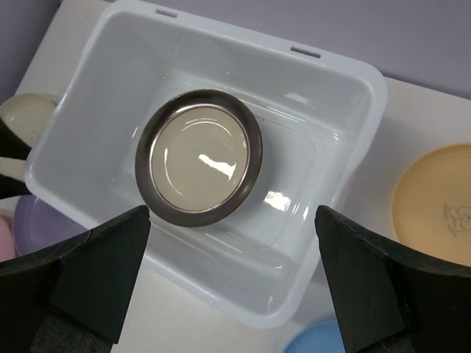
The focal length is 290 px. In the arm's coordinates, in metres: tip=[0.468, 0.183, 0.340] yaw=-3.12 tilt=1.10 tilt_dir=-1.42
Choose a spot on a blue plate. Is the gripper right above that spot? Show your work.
Blue plate: at (319, 338)
Spot straight below the gripper: (289, 228)
Gap right in the picture ~ 0.039 m
Gap up in the picture ~ -0.155 m
Picture right, in the arm's axes = (cos(yaw), sin(yaw)) = (cos(-3.12), sin(-3.12)) = (-1.000, -0.022)
Picture up, in the arm's axes = (-sin(yaw), cos(yaw)) = (0.022, -1.000)
Move = gap right * picture right + gap up * picture up = 0.039 * (-1.000, -0.022) + (-0.155) * (0.022, -1.000) = (-0.042, 0.154) m
New position = tip + move = (0.468, 0.183) + (-0.042, 0.154) = (0.426, 0.337) m
Distance to move = sqrt((-0.042)**2 + 0.154**2) = 0.160 m
Lined up (within 0.02 m)? 0.160 >= 0.02, so no
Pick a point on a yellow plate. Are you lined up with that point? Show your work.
Yellow plate: at (430, 206)
Spot straight below the gripper: (289, 228)
Gap right in the picture ~ 0.201 m
Gap up in the picture ~ 0.030 m
Picture right, in the arm's axes = (cos(yaw), sin(yaw)) = (cos(-3.12), sin(-3.12)) = (-1.000, -0.022)
Picture up, in the arm's axes = (-sin(yaw), cos(yaw)) = (0.022, -1.000)
Move = gap right * picture right + gap up * picture up = 0.201 * (-1.000, -0.022) + 0.030 * (0.022, -1.000) = (-0.200, -0.034) m
New position = tip + move = (0.468, 0.183) + (-0.200, -0.034) = (0.268, 0.149) m
Distance to move = sqrt((-0.200)**2 + (-0.034)**2) = 0.203 m
Lined up (within 0.02 m)? 0.203 >= 0.02, so no
